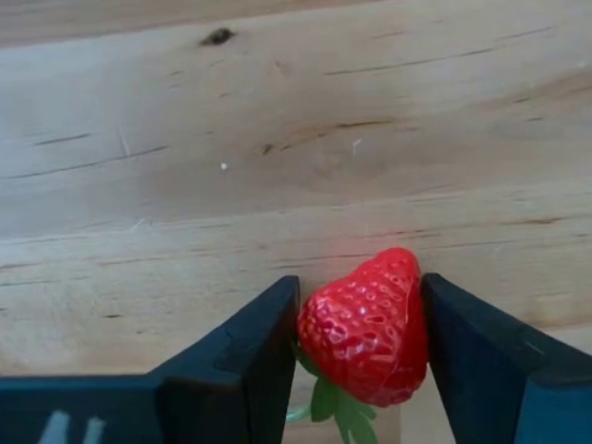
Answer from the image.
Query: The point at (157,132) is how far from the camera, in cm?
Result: 9.2
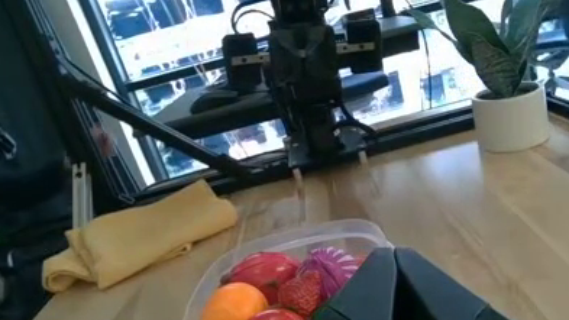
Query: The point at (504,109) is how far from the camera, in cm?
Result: 61.4
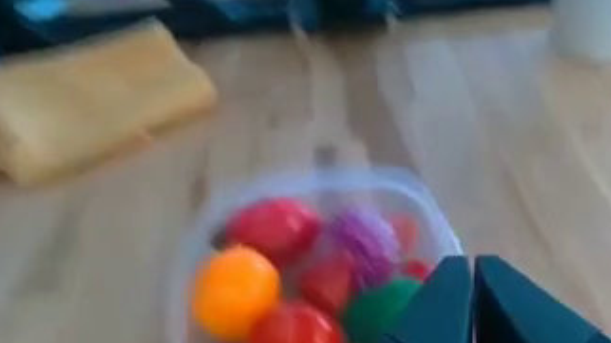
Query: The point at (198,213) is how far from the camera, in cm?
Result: 50.1
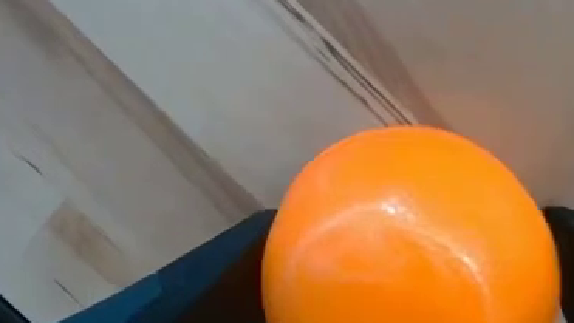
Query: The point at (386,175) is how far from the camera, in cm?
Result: 7.9
